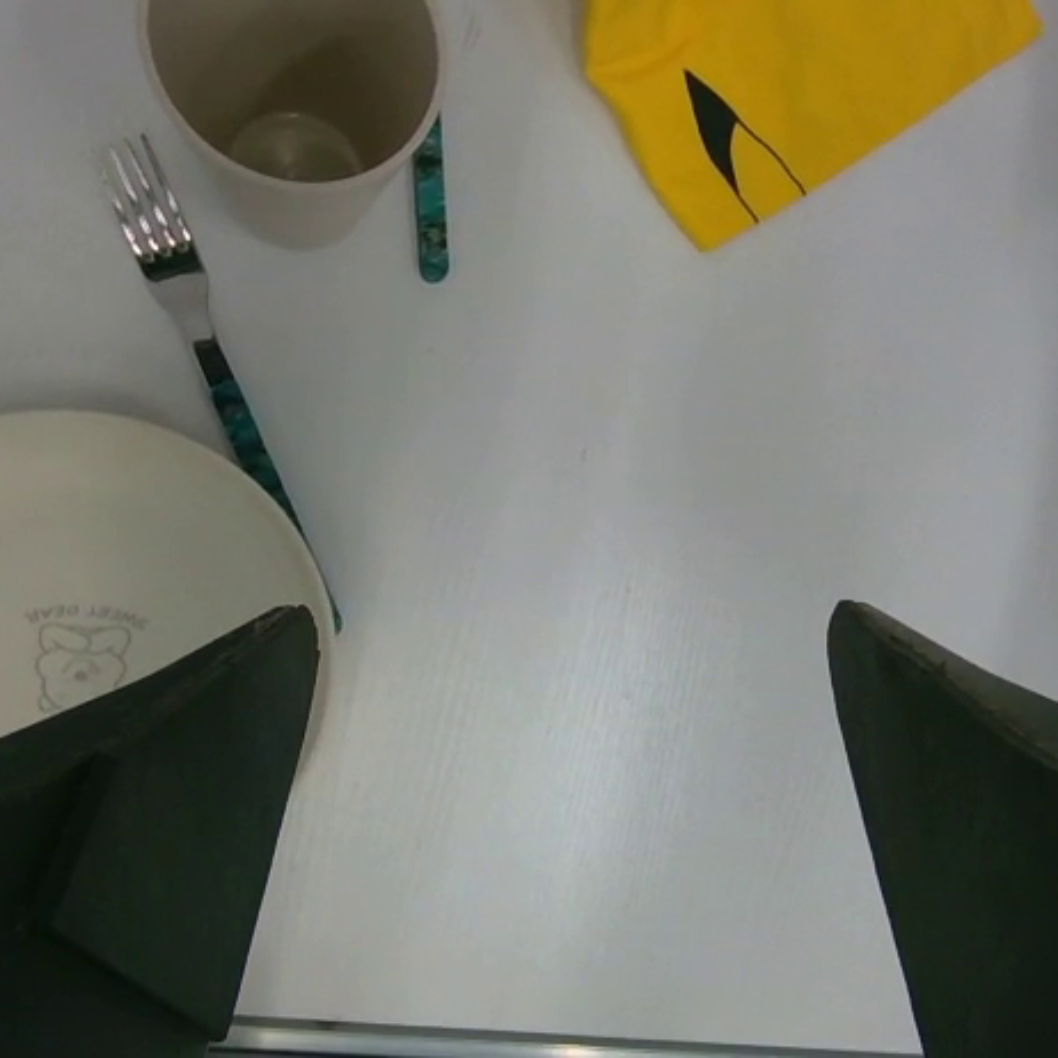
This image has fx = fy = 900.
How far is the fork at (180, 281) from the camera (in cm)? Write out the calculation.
True span ~ 17.3 cm
Edges: (116, 145), (298, 530)
Apparent span = sqrt((298 - 116)**2 + (530 - 145)**2) = 426 px
Distance from the camera = focal length * true span / apparent span = 900 * 17.3 / 426 = 36.5 cm
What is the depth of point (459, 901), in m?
0.410
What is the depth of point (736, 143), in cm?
43.2
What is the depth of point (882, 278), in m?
0.463
